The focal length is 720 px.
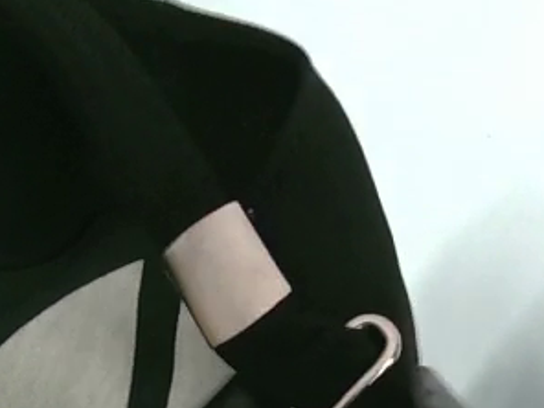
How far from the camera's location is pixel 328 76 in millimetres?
389

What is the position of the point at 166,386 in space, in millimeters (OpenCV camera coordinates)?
(-41, 72, 279)

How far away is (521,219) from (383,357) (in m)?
0.353

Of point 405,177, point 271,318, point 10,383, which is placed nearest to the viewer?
point 271,318

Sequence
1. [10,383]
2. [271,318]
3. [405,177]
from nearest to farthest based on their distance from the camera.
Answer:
[271,318] → [10,383] → [405,177]

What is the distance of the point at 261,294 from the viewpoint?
12.7cm

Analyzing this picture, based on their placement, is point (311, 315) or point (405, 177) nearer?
point (311, 315)

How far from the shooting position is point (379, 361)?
0.126m

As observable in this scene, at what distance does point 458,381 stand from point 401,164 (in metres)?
0.129

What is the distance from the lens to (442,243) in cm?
41.1

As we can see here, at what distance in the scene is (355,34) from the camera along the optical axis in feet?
1.321

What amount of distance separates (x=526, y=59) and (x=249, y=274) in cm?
40.2

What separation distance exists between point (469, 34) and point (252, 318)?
1.214 feet

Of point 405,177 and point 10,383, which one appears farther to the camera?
point 405,177

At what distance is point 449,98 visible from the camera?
43.3cm

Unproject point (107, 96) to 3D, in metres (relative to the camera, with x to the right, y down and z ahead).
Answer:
(-0.028, -0.018, 0.130)

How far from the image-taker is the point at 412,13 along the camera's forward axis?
1.403 ft

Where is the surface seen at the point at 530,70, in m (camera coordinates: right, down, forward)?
(0.171, -0.088, 0.475)

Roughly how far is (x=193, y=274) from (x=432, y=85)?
12.95 inches

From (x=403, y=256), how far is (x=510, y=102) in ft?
0.461

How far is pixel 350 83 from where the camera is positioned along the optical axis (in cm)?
39.5

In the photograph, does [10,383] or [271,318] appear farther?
[10,383]

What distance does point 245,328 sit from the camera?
126 millimetres
